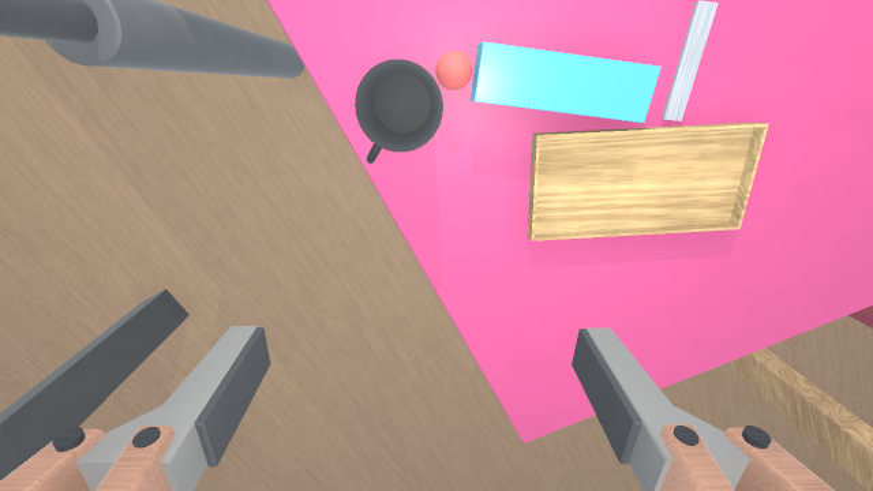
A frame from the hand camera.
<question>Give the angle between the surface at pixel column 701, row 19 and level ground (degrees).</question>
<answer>1°.</answer>
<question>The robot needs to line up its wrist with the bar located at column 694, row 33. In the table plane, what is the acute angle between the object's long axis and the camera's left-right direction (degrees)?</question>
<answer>85°.</answer>
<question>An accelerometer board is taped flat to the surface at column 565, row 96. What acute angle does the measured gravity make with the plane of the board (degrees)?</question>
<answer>90°.</answer>
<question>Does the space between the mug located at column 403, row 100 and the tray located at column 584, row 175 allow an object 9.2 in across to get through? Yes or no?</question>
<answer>No.</answer>
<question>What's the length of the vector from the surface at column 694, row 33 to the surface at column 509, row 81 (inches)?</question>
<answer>9.4 in.</answer>
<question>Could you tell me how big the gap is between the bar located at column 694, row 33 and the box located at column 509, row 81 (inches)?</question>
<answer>1.7 in.</answer>
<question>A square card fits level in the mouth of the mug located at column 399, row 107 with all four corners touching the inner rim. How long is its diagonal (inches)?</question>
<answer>3.4 in.</answer>
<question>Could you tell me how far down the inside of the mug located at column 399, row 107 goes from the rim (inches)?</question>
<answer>3.7 in.</answer>
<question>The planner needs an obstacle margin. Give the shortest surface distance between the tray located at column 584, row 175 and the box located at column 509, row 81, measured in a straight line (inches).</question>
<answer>0.4 in.</answer>
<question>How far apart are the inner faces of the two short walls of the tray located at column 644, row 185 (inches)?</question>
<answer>11.5 in.</answer>
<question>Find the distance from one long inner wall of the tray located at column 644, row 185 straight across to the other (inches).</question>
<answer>5.3 in.</answer>
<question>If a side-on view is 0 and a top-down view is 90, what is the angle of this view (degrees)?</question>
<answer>68°.</answer>
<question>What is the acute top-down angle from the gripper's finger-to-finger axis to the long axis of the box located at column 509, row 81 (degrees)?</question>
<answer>5°.</answer>
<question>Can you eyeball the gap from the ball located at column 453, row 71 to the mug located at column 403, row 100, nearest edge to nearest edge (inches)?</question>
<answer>0.4 in.</answer>
